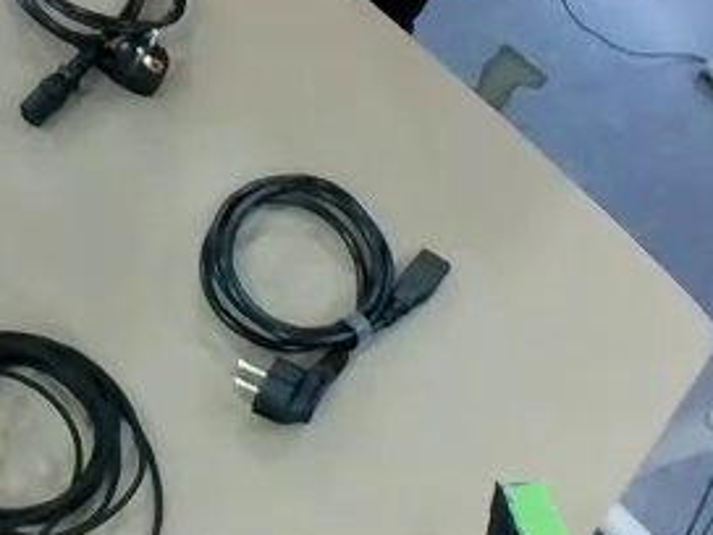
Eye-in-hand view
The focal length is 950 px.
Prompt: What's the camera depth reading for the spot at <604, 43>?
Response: 193.3 centimeters

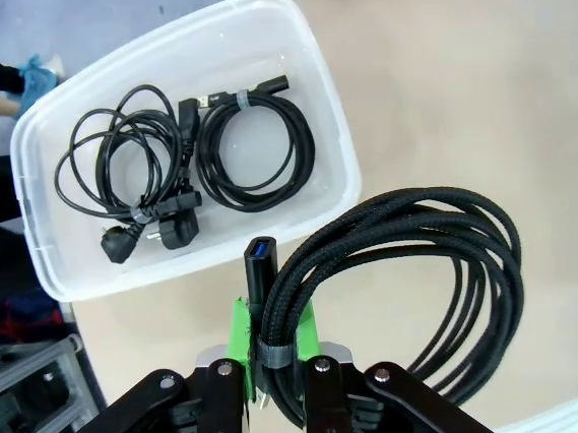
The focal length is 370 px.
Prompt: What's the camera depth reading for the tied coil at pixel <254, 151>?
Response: 38.8 centimeters

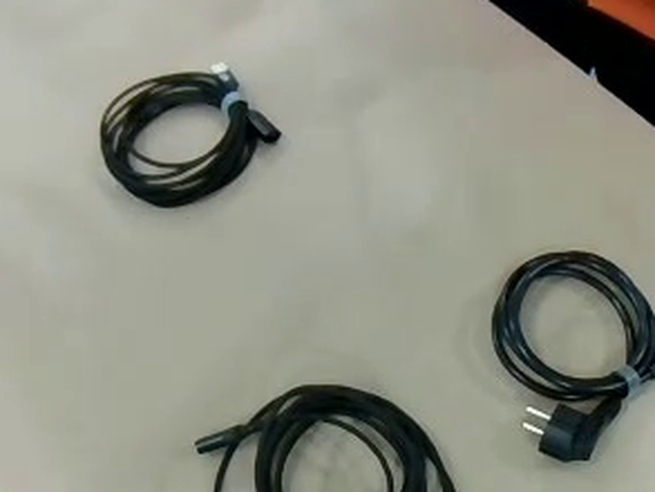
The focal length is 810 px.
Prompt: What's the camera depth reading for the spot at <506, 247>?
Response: 61.1 centimeters

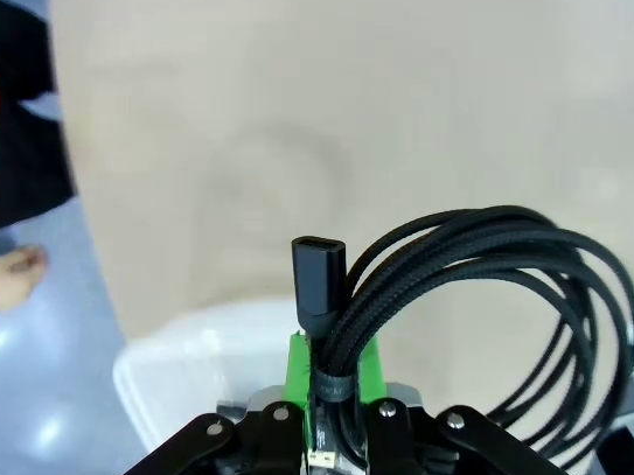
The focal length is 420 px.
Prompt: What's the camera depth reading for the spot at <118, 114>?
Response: 37.5 centimeters

